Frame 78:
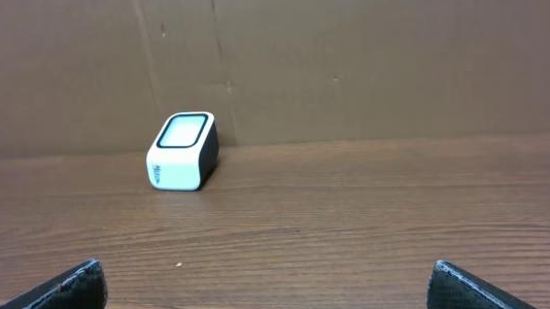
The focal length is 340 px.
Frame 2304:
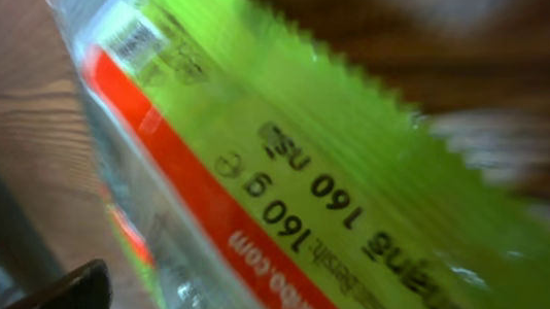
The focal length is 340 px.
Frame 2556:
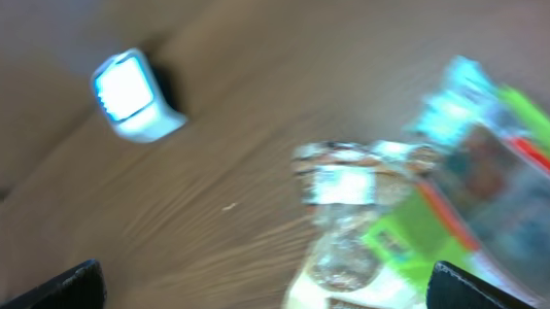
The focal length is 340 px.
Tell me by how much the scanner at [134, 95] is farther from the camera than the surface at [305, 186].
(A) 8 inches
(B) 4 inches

B

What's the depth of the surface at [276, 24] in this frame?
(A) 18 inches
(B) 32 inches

A

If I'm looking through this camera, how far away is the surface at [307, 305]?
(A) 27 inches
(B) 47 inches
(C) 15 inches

C

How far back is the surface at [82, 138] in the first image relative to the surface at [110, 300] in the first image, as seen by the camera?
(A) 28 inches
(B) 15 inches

B

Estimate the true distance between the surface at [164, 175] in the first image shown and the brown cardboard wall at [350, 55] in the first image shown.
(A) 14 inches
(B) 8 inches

A

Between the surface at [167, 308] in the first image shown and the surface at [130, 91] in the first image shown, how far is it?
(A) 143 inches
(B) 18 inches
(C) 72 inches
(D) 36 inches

B

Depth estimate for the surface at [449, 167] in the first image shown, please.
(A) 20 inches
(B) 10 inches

A

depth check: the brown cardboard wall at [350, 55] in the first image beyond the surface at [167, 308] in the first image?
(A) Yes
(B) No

A

